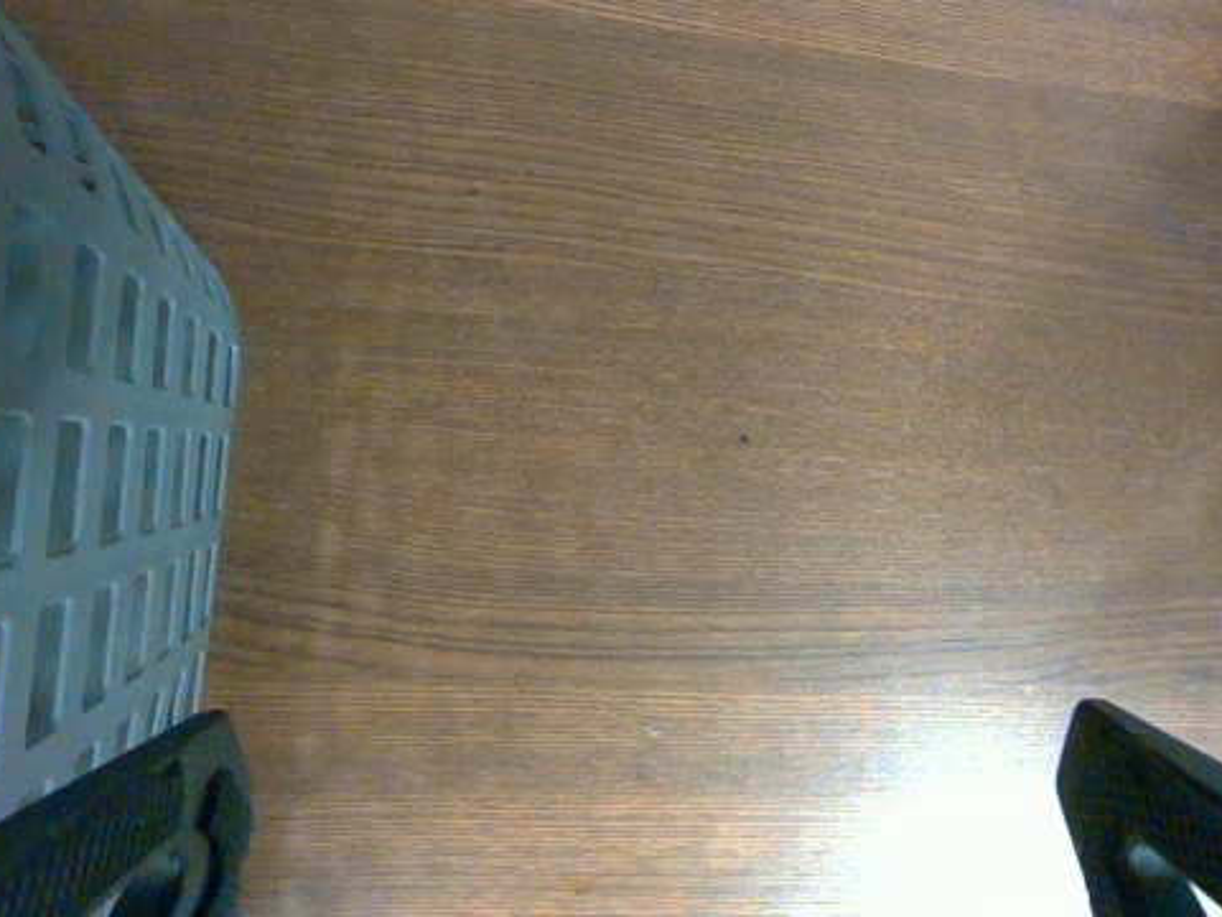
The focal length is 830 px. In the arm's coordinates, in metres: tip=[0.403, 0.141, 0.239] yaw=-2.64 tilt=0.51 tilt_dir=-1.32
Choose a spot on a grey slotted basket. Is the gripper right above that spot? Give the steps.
Grey slotted basket: pixel (42, 327)
Where the gripper would land: (574, 565)
Gap right in the image ≈ -0.104 m
Gap up in the image ≈ 0.059 m
Image right, in the arm's axes = (cos(yaw), sin(yaw)) = (cos(-2.64), sin(-2.64)) = (-0.877, -0.481)
Image up, in the arm's axes = (-sin(yaw), cos(yaw)) = (0.481, -0.877)
Move = gap right × image right + gap up × image up = -0.104 × (-0.877, -0.481) + 0.059 × (0.481, -0.877) = (0.120, -0.002) m
Target = tip + move = (0.403, 0.141) + (0.120, -0.002) = (0.523, 0.139) m
Distance to move = √(0.120² + (-0.002)²) = 0.120 m
Lined up (within 0.02 m)? 0.120 ≥ 0.02, so no
